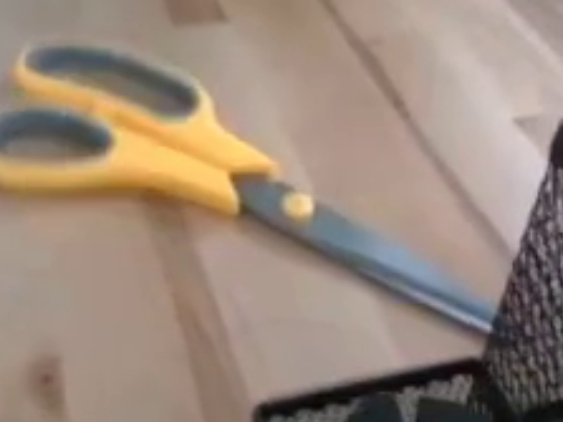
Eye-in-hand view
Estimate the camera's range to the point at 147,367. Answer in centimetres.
21.4 centimetres
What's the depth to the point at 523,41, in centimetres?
35.8 centimetres
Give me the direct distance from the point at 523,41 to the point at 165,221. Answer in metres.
0.189 metres
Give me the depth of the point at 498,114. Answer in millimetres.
313 millimetres
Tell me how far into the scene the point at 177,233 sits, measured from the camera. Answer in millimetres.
253 millimetres
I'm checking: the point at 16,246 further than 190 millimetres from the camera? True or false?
True
